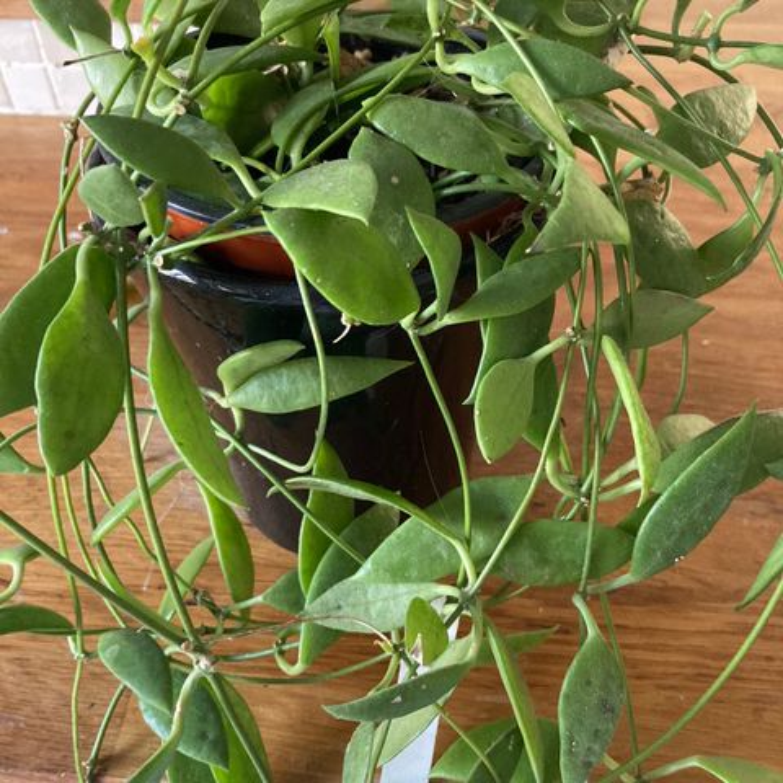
[INFO] the black plastic pot @ (358,421) camera distance: 55.3 centimeters
[INFO] point (57,645) range from camera: 61.9 centimeters
[INFO] dist the black plastic pot @ (358,421) to the glossy leaf @ (185,408): 14.8 centimeters
[INFO] the glossy leaf @ (185,408) z distance from camera: 41.2 centimeters
